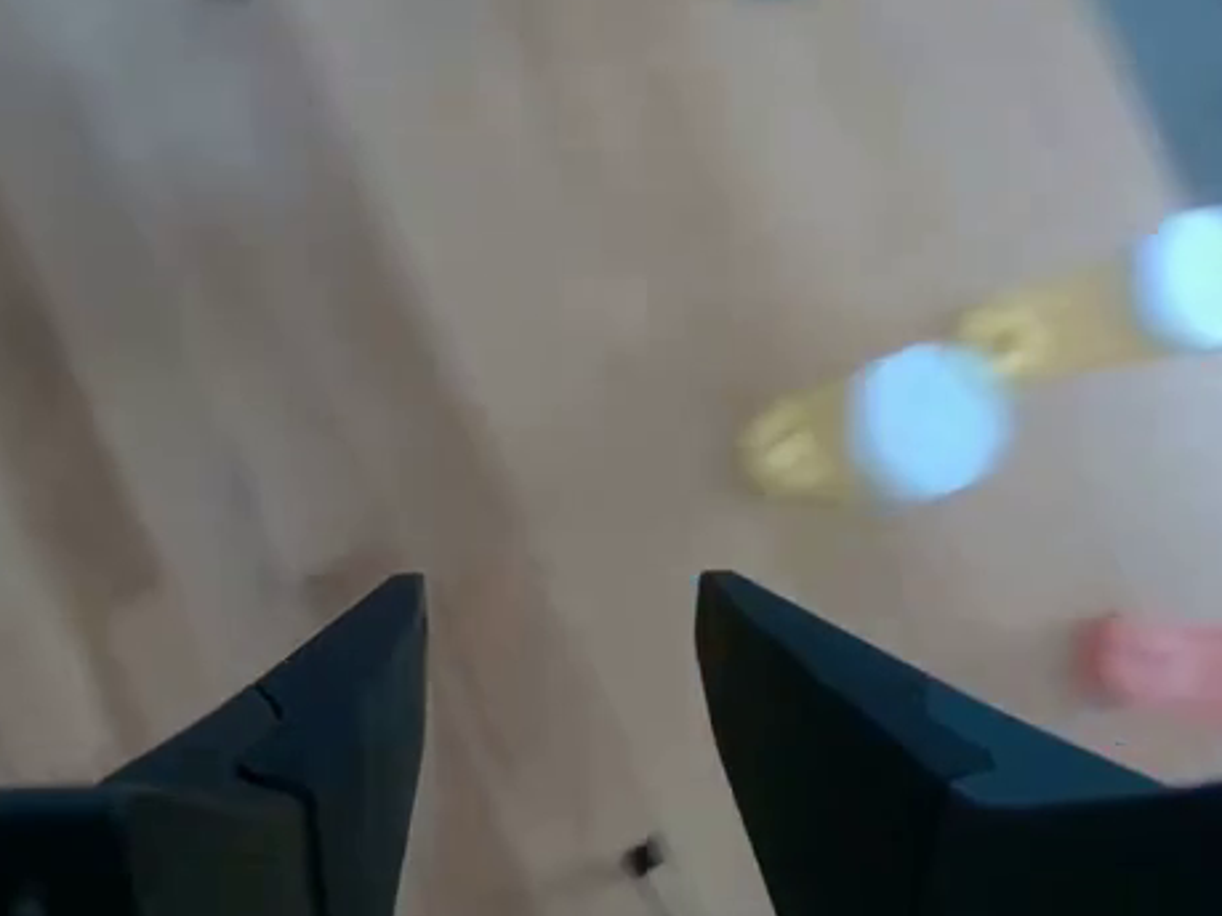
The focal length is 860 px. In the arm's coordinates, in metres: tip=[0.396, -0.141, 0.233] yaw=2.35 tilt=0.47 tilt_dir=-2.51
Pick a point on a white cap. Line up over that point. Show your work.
White cap: pixel (1212, 267)
Spot straight below the gripper: (475, 572)
Error right in the image ≈ 0.126 m
Error up in the image ≈ 0.059 m
Image right, in the arm's axes = (cos(yaw), sin(yaw)) = (cos(2.35), sin(2.35)) = (-0.703, 0.711)
Image up, in the arm's axes = (-sin(yaw), cos(yaw)) = (-0.711, -0.703)
Move = error right × image right + error up × image up = 0.126 × (-0.703, 0.711) + 0.059 × (-0.711, -0.703) = (-0.131, 0.048) m
New position = tip + move = (0.396, -0.141) + (-0.131, 0.048) = (0.265, -0.093) m
Length of the move = √((-0.131)² + 0.048²) = 0.140 m
Lined up before the move (within 0.02 m)? 0.140 ≥ 0.02, so no
